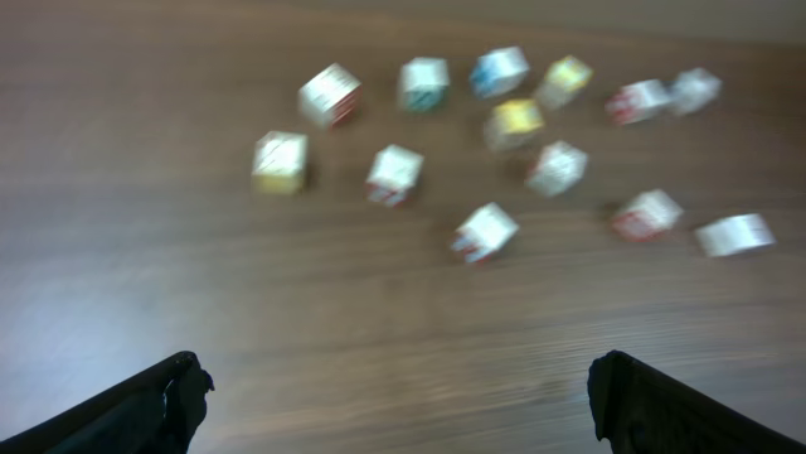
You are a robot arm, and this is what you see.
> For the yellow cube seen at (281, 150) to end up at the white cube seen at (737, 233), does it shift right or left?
right
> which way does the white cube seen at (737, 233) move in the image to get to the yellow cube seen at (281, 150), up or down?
up
